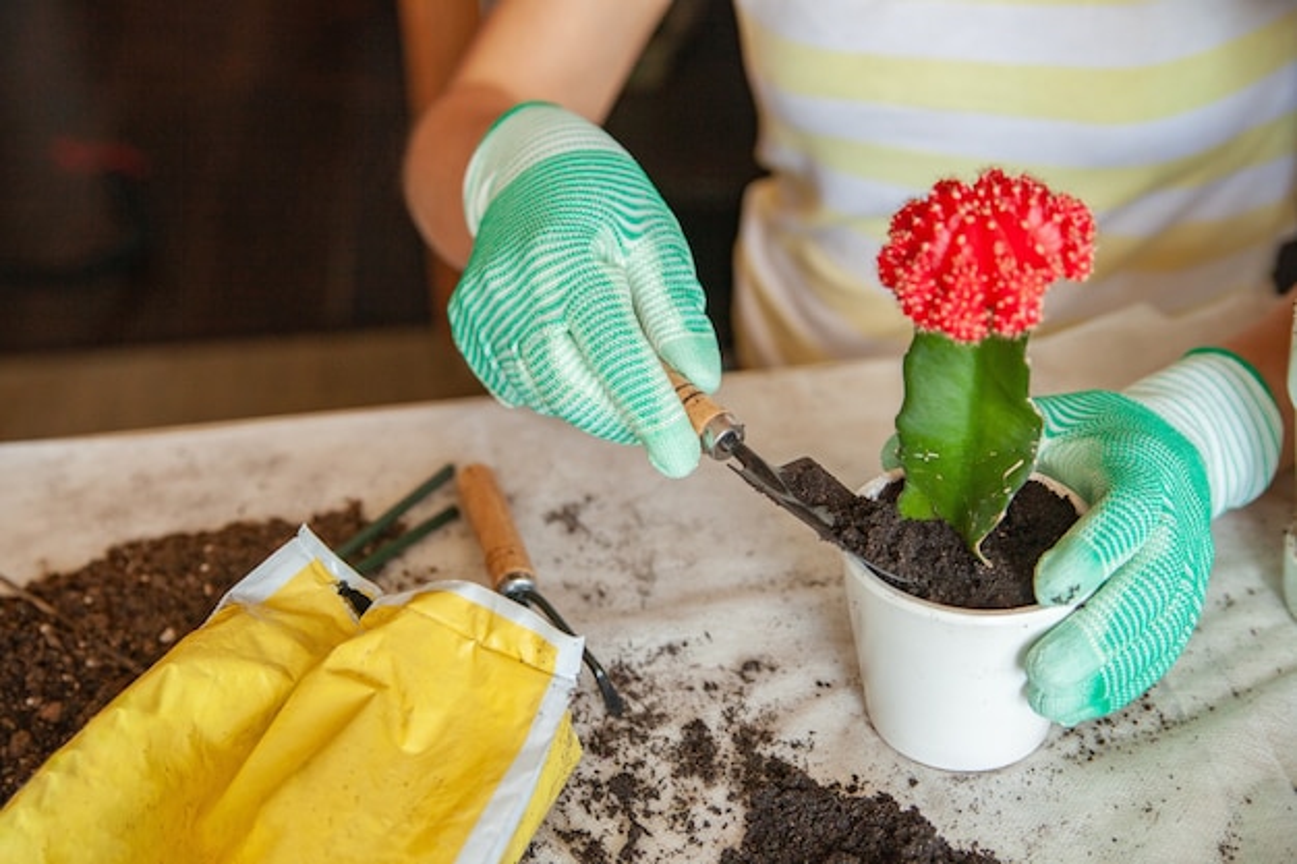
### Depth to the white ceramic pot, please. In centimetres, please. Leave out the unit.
71.1

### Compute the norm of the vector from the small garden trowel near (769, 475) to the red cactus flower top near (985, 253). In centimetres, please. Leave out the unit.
12.5

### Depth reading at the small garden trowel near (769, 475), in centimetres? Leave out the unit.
71.6

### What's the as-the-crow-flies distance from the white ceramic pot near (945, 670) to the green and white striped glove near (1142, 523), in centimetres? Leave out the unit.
9.0

